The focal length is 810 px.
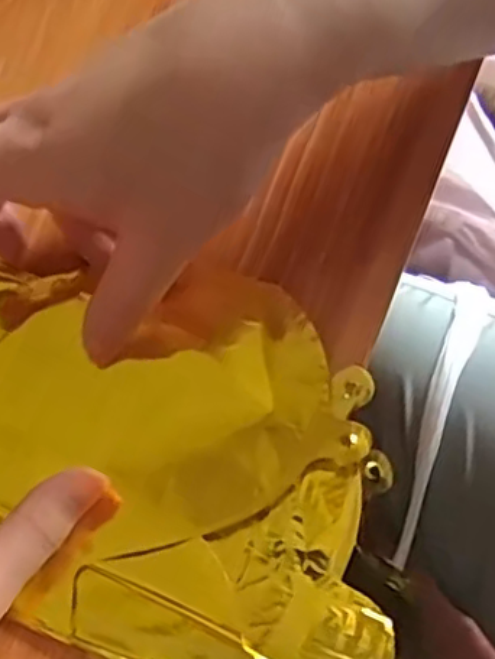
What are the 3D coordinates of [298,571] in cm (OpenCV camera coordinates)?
(1.7, 8.2, 27.0)

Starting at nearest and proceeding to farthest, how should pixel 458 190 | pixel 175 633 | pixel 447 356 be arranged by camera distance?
1. pixel 175 633
2. pixel 447 356
3. pixel 458 190

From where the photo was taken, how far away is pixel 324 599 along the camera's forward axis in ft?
0.875

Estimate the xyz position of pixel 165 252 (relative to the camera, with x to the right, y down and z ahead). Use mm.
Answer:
(-26, -24, 258)

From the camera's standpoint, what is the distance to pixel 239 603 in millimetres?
264

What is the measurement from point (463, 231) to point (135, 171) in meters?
0.841

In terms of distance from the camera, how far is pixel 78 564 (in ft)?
0.889

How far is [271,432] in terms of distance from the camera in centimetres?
28.7

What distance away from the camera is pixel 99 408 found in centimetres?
29.4

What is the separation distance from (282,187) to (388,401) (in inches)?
8.70

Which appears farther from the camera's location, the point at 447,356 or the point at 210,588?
the point at 447,356

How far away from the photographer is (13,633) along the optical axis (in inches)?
10.41

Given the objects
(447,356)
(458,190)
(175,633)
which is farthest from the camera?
(458,190)

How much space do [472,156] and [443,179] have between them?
0.073 meters

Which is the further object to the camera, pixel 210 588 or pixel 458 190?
pixel 458 190

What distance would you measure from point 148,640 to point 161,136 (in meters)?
0.161

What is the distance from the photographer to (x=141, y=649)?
261 millimetres

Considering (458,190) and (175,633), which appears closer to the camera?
(175,633)

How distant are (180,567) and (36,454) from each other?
0.067m

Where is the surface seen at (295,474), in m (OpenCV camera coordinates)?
(0.017, 0.051, 0.281)

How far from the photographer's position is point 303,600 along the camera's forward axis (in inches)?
10.46

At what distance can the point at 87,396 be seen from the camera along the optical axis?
296mm

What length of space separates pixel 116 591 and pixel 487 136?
0.708 meters
